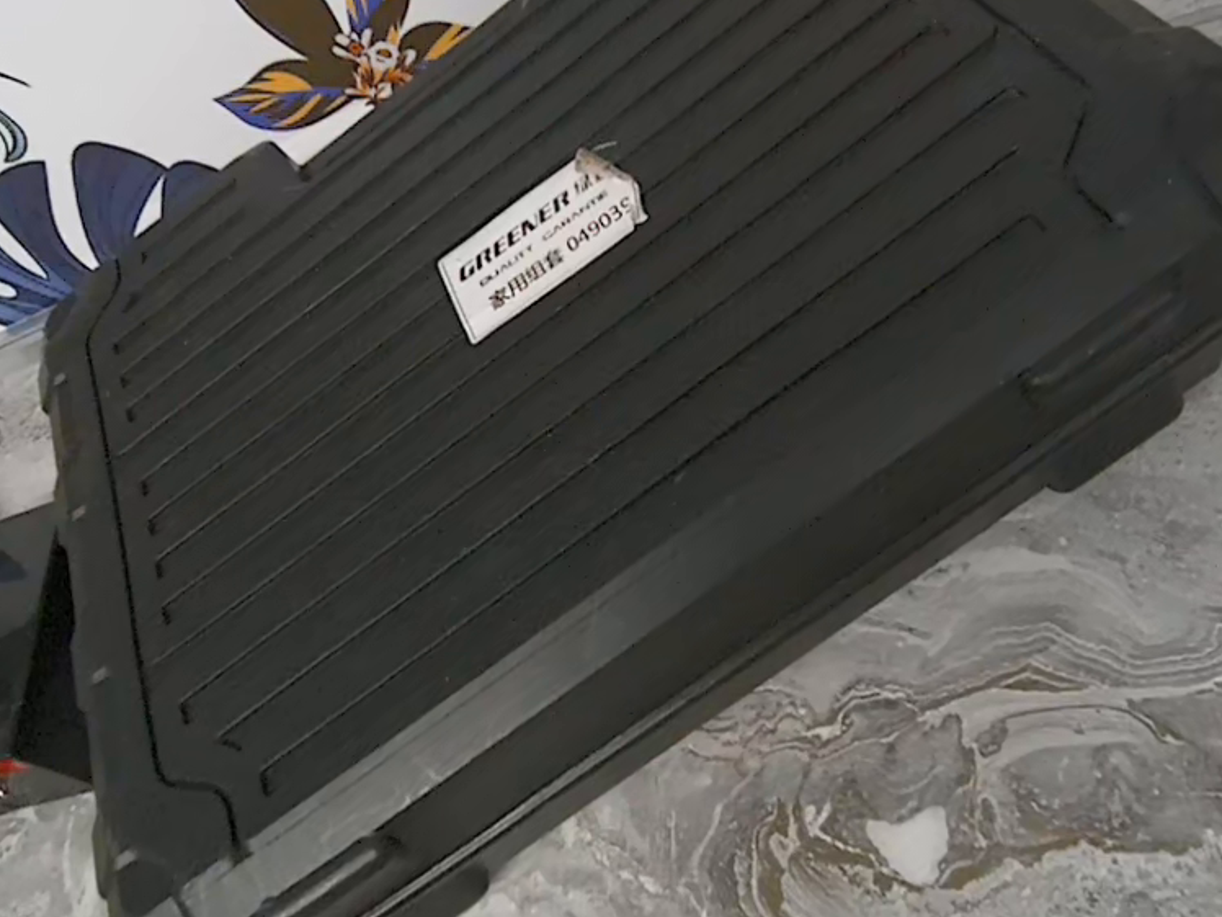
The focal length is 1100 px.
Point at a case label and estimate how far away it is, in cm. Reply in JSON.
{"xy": [561, 226], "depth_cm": 33.9}
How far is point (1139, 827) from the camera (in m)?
0.271
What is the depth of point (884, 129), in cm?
30.1
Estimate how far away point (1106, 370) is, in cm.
26.4
